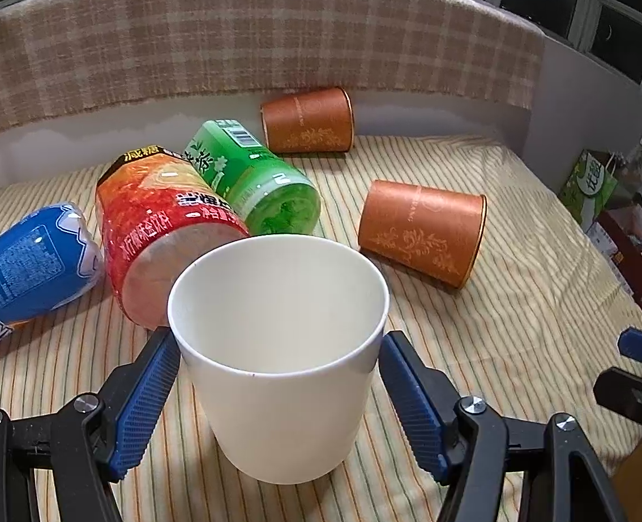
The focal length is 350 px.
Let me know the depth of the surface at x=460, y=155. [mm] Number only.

390

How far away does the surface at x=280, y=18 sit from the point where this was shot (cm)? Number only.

26.5

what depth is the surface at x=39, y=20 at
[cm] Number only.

17.4

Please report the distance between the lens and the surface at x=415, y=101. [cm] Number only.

38.4

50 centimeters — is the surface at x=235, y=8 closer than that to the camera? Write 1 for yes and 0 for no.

1

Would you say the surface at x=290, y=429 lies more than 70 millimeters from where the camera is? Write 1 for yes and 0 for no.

1

